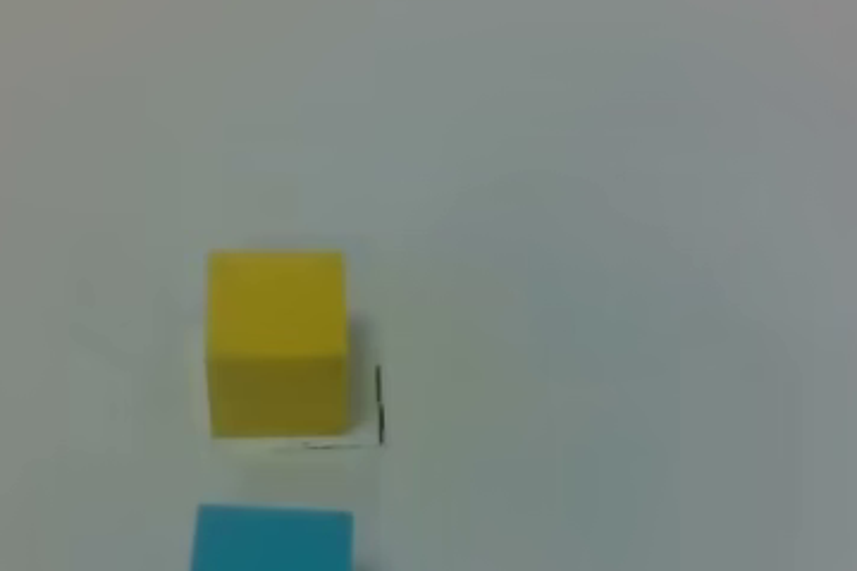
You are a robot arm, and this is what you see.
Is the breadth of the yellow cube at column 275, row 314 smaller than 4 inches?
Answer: yes
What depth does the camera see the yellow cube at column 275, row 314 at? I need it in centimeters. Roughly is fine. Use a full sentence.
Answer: The yellow cube at column 275, row 314 is at a depth of 42 centimeters.
